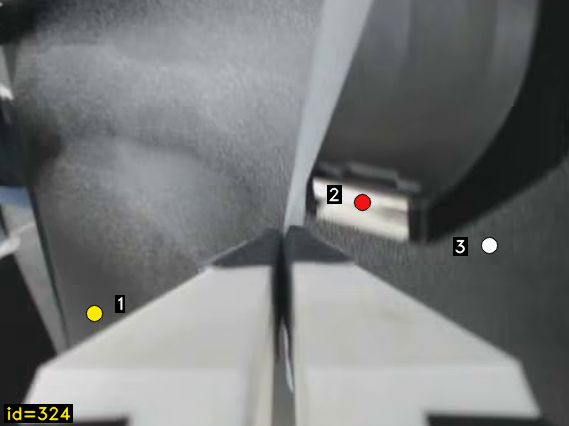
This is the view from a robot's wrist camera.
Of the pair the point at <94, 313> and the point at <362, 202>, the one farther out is the point at <94, 313>.
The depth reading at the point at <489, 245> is 229mm.
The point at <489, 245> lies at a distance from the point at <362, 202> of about 74mm.
